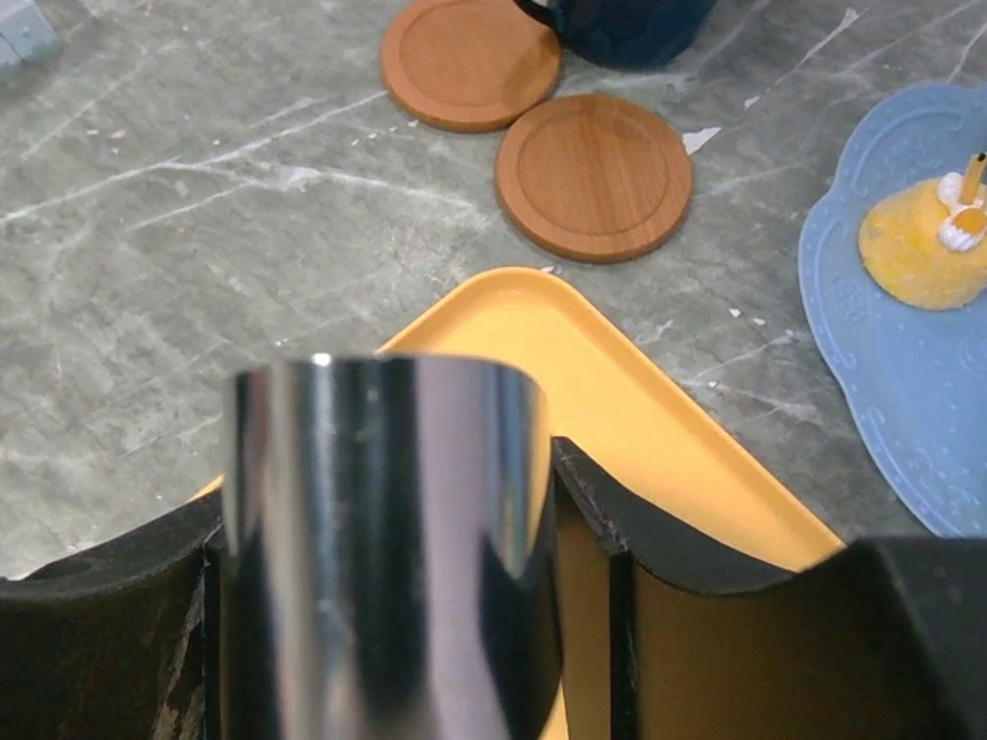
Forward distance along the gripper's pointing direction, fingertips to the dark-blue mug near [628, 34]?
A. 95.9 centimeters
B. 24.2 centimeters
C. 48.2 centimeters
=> B
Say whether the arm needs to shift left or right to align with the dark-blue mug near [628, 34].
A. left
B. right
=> B
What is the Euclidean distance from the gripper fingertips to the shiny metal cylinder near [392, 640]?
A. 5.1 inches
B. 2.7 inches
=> B
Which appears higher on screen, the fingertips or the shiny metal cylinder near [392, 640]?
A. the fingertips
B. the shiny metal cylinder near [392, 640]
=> A
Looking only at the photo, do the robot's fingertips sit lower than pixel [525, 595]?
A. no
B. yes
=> A
